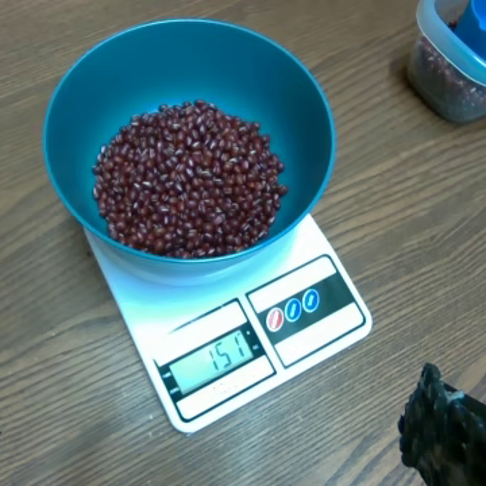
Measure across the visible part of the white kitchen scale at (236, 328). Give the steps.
Real size: about 15.1 cm
Edges: (131, 335), (327, 242)
Apparent size = sqrt((327 - 131)^2 + (335 - 242)^2) = 217 px
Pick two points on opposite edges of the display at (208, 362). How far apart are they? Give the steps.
Real size: about 5.1 cm
Edges: (176, 379), (246, 343)
Apparent size = sqrt((246 - 176)^2 + (379 - 343)^2) = 79 px
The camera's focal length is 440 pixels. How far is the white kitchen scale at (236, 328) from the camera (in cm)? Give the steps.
Distance from the camera = focal length * real size / apparent size = 440 * 15.1 / 217 = 30.6 cm
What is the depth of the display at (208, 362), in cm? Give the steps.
Distance from the camera = focal length * real size / apparent size = 440 * 5.1 / 79 = 28.4 cm
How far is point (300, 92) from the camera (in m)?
0.278
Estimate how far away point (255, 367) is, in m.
0.286
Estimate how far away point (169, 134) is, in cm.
30.4
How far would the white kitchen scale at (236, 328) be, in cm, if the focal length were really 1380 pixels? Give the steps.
Distance from the camera = focal length * real size / apparent size = 1380 * 15.1 / 217 = 96.0 cm
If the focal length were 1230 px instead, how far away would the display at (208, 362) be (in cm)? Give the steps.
Distance from the camera = focal length * real size / apparent size = 1230 * 5.1 / 79 = 79.4 cm
